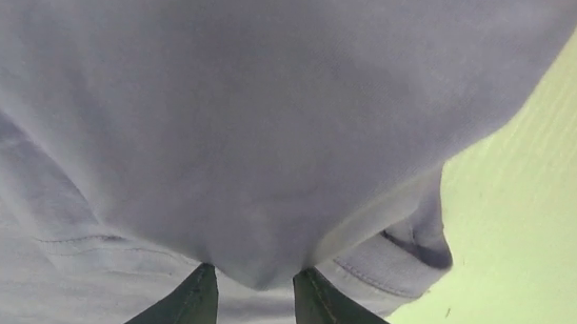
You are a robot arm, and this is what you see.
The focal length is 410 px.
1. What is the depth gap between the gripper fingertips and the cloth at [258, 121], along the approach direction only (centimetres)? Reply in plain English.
Roughly 3.7 centimetres.
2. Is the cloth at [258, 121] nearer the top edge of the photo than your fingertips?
Yes.
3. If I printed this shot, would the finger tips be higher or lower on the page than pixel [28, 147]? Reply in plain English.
The finger tips are lower in the shot.
